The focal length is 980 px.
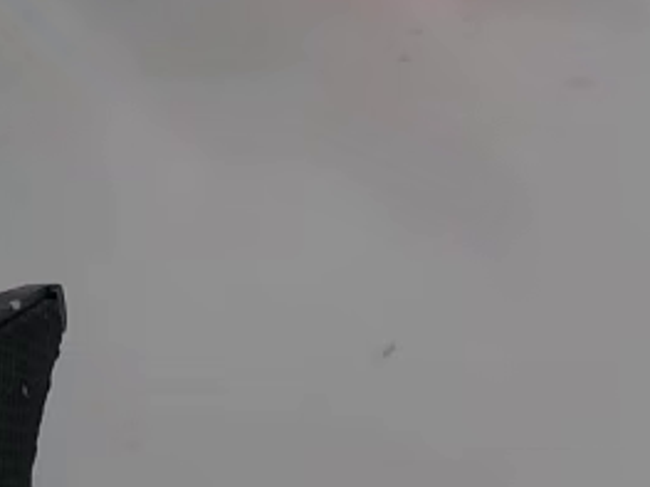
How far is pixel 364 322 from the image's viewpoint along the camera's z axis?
1.054 ft

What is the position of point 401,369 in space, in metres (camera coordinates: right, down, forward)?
(0.023, 0.039, 0.307)

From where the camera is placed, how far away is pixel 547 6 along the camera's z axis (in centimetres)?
41.5

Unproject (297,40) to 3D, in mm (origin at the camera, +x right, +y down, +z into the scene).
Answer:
(-13, -87, 420)

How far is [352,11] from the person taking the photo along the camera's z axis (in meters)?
0.428

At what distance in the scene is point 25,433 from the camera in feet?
0.305

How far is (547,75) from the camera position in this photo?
38.8cm

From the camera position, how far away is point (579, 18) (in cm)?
40.7

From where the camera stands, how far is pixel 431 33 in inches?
16.23

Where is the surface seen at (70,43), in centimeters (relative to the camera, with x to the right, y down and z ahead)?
(-11.6, -9.1, 43.7)

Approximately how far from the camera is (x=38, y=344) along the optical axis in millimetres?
97

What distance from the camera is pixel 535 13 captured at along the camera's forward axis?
0.412 meters
